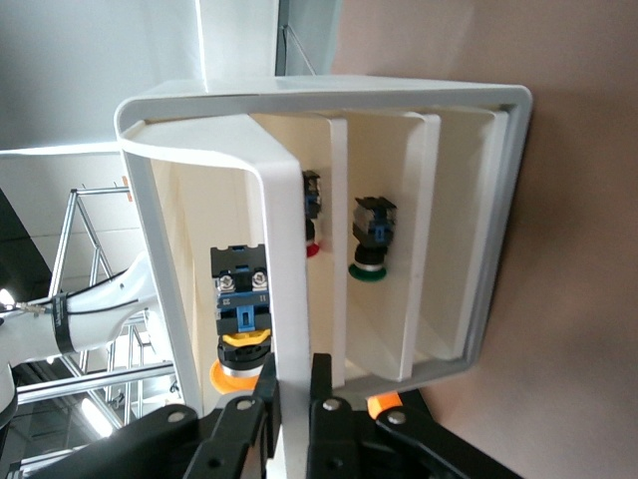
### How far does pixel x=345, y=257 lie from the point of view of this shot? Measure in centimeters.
30.7 centimeters

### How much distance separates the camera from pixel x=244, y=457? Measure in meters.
0.090 meters

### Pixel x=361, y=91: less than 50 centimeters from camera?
yes

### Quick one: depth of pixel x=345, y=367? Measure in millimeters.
399 millimeters

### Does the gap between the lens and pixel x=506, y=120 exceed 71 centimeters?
no

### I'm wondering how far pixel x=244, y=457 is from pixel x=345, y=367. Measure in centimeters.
32.2 centimeters

